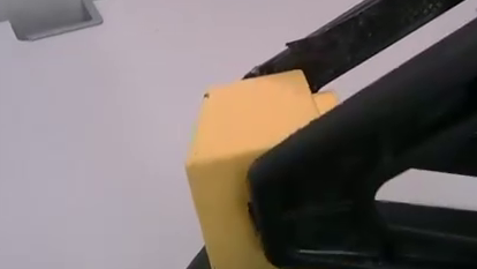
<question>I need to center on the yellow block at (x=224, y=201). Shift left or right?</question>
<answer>Left</answer>
